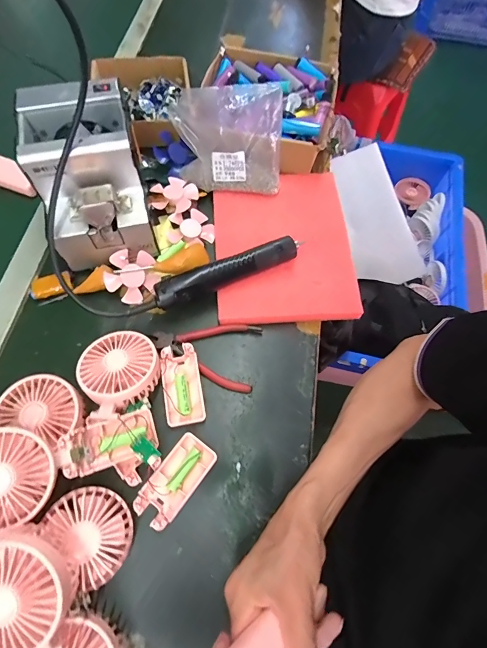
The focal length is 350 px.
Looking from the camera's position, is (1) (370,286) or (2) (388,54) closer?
(1) (370,286)

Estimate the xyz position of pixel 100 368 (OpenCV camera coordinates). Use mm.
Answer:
(-160, 50, 389)

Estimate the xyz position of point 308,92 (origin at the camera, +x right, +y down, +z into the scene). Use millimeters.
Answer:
(103, -368, 551)

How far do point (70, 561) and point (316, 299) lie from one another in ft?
1.282

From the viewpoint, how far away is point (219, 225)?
52.0 centimetres

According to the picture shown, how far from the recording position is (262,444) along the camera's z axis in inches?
16.21

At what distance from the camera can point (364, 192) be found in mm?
760

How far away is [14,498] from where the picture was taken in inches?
12.29

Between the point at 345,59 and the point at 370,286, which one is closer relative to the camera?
the point at 370,286

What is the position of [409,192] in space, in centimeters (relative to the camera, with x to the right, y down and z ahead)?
(40.8, -32.4, 85.2)

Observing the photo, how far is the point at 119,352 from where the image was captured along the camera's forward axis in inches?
15.62

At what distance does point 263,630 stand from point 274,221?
46.1 cm

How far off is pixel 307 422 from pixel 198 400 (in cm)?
13.5

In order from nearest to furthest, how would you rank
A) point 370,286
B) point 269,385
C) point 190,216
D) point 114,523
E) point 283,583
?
point 283,583 → point 114,523 → point 269,385 → point 190,216 → point 370,286

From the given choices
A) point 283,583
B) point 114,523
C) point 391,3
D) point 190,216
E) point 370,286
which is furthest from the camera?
point 391,3

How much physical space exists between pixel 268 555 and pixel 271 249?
0.336 meters

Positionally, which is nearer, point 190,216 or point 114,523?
point 114,523

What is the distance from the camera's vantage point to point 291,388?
44.1cm

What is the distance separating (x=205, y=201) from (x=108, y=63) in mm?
306

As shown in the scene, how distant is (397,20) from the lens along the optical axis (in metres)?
0.881

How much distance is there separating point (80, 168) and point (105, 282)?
140 millimetres

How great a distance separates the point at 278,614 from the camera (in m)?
0.259

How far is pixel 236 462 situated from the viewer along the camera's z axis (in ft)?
1.311
